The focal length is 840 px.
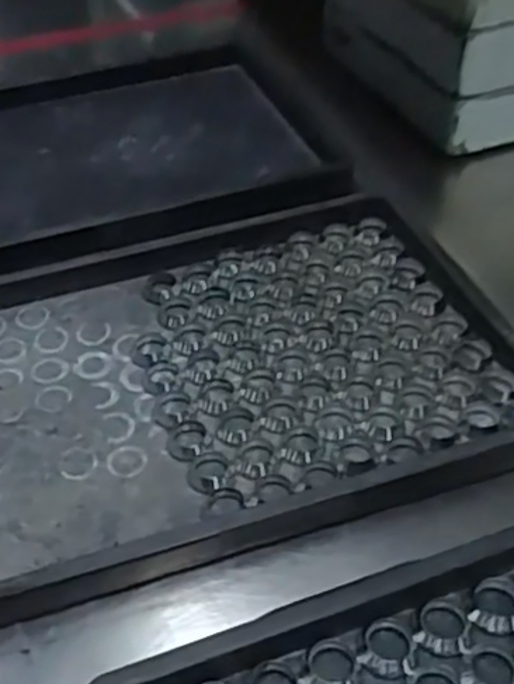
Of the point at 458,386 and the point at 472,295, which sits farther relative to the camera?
the point at 472,295

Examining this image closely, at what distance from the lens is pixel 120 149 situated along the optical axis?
1133mm

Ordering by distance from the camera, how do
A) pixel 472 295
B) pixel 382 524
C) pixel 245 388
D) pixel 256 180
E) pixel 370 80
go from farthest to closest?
pixel 370 80 > pixel 256 180 > pixel 472 295 > pixel 245 388 > pixel 382 524

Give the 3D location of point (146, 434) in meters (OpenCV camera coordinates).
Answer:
(-0.100, 0.084, 0.751)

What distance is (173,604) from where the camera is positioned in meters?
0.629

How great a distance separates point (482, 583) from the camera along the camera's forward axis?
1.943 feet

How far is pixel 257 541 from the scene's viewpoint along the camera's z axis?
2.164ft

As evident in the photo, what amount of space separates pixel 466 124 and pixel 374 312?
36.2cm

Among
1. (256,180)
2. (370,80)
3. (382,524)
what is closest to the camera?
(382,524)

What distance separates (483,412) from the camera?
30.28 inches

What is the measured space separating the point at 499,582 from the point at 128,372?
0.394 meters

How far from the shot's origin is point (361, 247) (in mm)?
954

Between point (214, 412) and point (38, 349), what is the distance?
0.202 meters

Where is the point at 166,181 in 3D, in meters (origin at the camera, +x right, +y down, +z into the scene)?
(-0.118, -0.208, 1.104)

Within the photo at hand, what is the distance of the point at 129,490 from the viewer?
708 millimetres

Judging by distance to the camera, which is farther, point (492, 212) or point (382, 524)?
point (492, 212)

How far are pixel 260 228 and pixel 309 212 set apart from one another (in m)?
0.064

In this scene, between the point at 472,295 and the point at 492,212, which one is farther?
the point at 492,212

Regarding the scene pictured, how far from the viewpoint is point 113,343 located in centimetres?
84.2

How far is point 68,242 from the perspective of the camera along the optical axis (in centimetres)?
91.2

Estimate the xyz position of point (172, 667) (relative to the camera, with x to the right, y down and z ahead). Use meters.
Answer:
(-0.053, 0.205, 0.516)

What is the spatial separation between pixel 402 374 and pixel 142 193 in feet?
1.554

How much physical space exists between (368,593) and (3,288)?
521 mm
